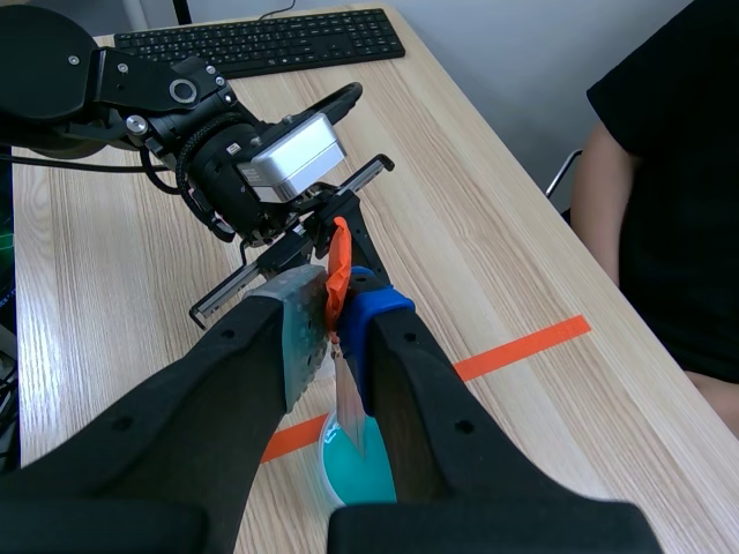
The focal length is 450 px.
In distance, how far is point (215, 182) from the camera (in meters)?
0.271

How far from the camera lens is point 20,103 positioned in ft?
0.751

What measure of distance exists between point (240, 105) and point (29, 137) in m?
0.122

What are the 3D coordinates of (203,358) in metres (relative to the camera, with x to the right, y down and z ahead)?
(-0.031, 0.015, 0.080)

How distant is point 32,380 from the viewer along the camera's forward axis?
400mm

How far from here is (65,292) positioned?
448 mm

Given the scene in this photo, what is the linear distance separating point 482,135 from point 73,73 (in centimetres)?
51.7

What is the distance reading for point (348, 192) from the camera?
274 millimetres

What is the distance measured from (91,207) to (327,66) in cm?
39.0

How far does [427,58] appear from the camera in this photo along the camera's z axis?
727 mm

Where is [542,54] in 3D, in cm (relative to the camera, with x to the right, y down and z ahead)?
(29.4, -39.1, 79.6)

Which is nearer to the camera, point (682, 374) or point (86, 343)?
point (86, 343)

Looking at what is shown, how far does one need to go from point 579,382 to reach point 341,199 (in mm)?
331

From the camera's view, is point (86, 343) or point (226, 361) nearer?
point (226, 361)

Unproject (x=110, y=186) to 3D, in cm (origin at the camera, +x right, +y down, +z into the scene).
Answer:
(-31.2, -10.3, 52.3)

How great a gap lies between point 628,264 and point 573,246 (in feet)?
0.479

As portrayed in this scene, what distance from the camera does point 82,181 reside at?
0.522 metres

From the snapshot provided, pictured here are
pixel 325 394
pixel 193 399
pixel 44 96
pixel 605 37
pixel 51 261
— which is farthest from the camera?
pixel 605 37

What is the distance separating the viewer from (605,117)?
634mm

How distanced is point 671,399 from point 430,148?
41.0cm

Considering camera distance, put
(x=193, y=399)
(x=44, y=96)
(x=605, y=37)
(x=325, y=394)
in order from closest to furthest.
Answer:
(x=193, y=399), (x=44, y=96), (x=325, y=394), (x=605, y=37)

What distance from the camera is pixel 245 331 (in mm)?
89

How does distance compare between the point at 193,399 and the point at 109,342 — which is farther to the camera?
the point at 109,342
